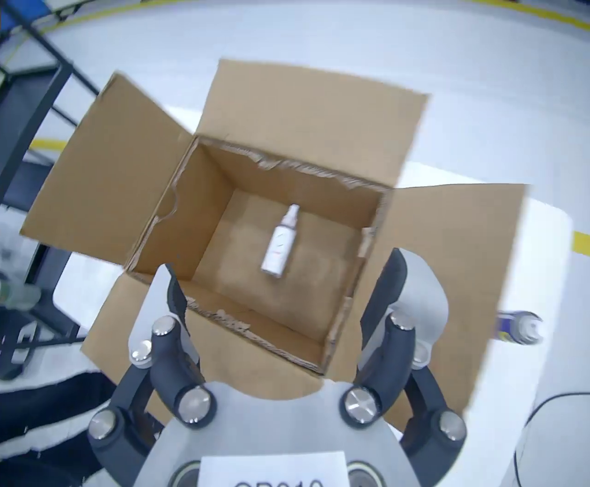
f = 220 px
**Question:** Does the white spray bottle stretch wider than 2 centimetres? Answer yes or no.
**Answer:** yes

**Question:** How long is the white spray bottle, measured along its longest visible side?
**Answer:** 13.8 centimetres

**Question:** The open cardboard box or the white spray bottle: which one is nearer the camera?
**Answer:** the open cardboard box

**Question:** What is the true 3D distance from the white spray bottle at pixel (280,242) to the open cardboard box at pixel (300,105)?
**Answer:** 22.0 centimetres

